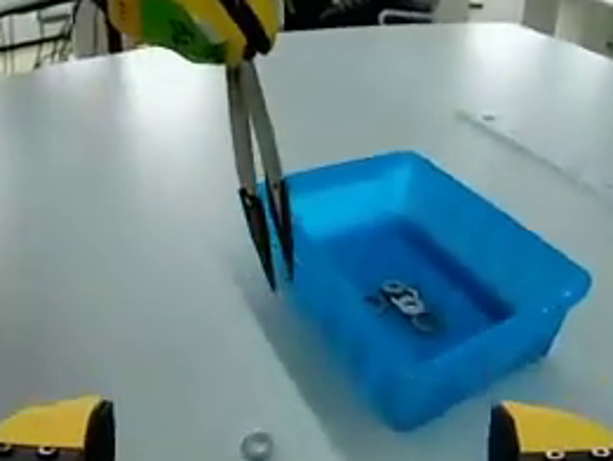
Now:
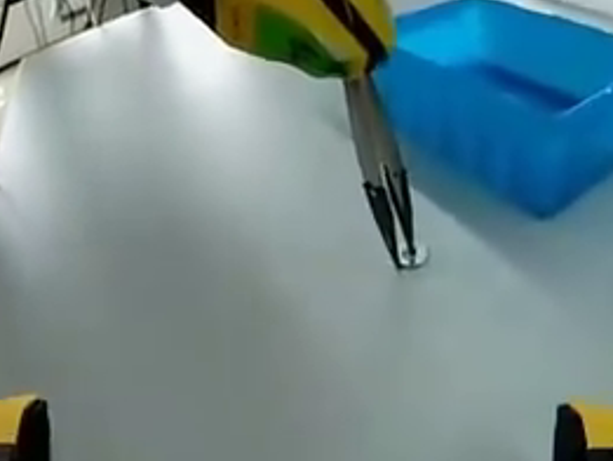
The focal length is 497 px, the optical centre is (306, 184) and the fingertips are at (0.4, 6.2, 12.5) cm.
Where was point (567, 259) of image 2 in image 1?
out of view
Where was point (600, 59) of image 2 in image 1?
[517, 260]
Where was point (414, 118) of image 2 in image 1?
[305, 293]
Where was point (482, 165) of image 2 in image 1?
[355, 362]
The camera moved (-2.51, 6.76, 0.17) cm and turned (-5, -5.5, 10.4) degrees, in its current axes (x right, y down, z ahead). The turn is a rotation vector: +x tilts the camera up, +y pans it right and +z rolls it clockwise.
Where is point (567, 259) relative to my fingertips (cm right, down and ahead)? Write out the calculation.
In image 1: out of view, so can't triangulate
Estimated depth ≈ 18.4 cm
Right of the camera ≈ 10.8 cm
Down from the camera ≈ 3.1 cm
From the fingertips = (right, down, depth) − fingertips = (10.8, 3.1, 18.4) − (0.4, 6.2, 12.5) = (10.4, -3.1, 5.9) cm
Between the fingers? no
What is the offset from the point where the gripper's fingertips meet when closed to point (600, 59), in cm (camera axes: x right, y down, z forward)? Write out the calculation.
In image 1: (517, 260)
Lens distortion: too large to triangulate
Estimated depth ≈ 25.3 cm
Right of the camera ≈ 17.6 cm
Down from the camera ≈ -7.5 cm
From the fingertips = (right, down, depth) − fingertips = (17.6, -7.5, 25.3) − (0.4, 6.2, 12.5) = (17.2, -13.7, 12.8) cm
Between the fingers? no
